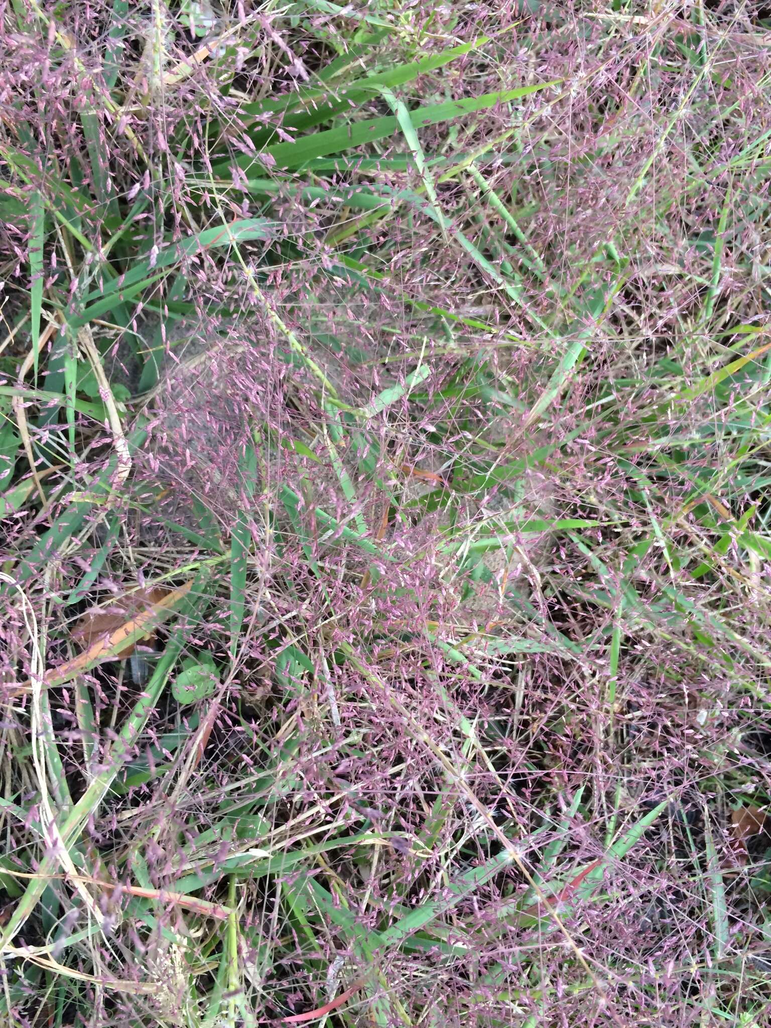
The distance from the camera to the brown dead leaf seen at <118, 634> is 22.8 inches.
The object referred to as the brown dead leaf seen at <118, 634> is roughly 3.5 inches long.
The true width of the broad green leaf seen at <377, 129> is 0.4 inches.
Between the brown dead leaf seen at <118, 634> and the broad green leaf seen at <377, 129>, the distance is 11.5 inches.
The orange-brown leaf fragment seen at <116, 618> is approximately 1.1 inches in width.
